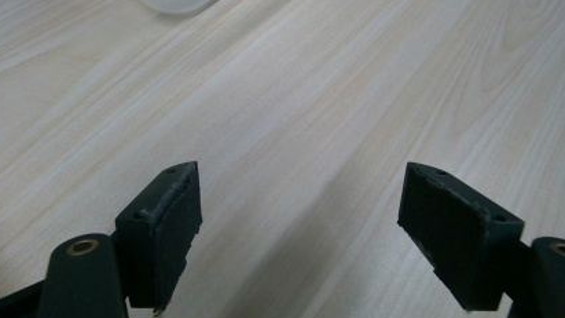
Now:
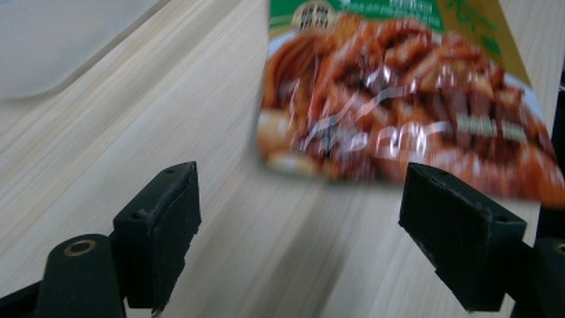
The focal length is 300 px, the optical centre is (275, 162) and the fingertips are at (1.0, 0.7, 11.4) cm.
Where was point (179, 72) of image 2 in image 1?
[286, 11]
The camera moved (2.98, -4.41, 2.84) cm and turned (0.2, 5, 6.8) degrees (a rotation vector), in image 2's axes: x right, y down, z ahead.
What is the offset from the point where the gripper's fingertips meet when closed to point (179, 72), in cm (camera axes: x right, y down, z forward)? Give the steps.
In image 1: (286, 11)
Lens distortion: small
Without the rotation = (286, 11) rotated by (-0.2, -5, -6.8) degrees = (242, 13)
Parallax in x = 242 - 179 = 63 px
Pixels from centre = 242 - 275 = -33 px
Depth = (focal length * move right - pixels from centre * move ahead) / parallax = (300 * 2.98 - (-33) * 2.84) / 63 = (894 - (-93.72)) / 63 = 987.72 / 63 = 15.7 cm
Right of the camera = (x - centre x) * depth / focal length = (179 - 275) * 15.7 / 300 = -5.0 cm
Down from the camera = (y - centre y) * depth / focal length = (72 - 162) * 15.7 / 300 = -4.7 cm
From the fingertips = (right, down, depth) - fingertips = (-5.0, -4.7, 15.7) - (1.0, 0.7, 11.4) = (-6.0, -5.4, 4.3) cm
Between the fingers? no
